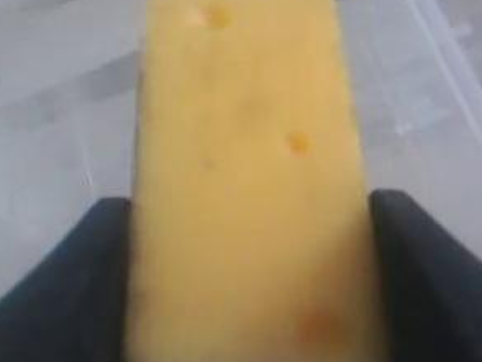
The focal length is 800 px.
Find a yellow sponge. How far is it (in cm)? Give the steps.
Position in the image: (248, 171)
Edges: (134, 175), (364, 177)
Size in pixels = sqrt((364 - 134)^2 + (177 - 175)^2) = 230 px
Real size ≈ 3.3 cm
Distance = focal length * real size / size in pixels = 800 * 3.3 / 230 = 11.5 cm
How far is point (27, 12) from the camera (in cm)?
24.7
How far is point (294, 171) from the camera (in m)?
0.116
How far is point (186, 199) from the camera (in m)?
0.111
